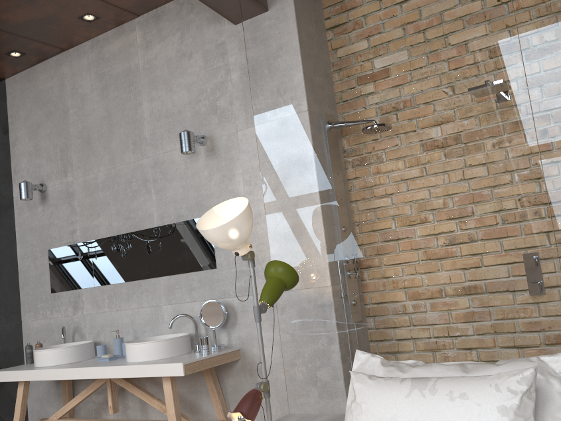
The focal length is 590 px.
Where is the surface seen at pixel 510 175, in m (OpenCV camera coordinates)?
(0.98, -0.15, 2.48)

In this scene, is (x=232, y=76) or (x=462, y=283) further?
(x=232, y=76)

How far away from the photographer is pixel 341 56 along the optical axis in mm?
2947

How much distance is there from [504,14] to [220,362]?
8.66ft

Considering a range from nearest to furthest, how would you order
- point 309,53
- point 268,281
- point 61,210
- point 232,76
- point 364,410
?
point 364,410, point 268,281, point 309,53, point 232,76, point 61,210

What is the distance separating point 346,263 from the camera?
2.90 m

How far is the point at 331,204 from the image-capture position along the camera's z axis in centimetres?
295

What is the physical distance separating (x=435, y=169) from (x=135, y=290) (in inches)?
109

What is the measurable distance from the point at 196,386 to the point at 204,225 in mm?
1917

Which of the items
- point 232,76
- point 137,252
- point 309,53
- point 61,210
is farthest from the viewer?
point 61,210

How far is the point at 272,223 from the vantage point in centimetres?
314

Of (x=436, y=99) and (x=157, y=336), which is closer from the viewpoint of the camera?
(x=436, y=99)

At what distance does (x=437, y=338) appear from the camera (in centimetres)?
264

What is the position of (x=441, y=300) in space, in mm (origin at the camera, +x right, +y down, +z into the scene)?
(723, 405, 2630)

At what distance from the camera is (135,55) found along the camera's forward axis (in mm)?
4671

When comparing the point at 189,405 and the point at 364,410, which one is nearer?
the point at 364,410

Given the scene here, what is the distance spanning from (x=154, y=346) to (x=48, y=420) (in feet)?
4.84

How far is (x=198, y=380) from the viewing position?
421cm

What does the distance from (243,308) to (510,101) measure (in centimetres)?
227

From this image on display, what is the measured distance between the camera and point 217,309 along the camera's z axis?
4012 mm

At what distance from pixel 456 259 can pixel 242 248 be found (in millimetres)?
959

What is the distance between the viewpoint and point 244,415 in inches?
100.0

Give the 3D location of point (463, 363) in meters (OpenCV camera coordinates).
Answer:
(0.74, 0.62, 2.35)
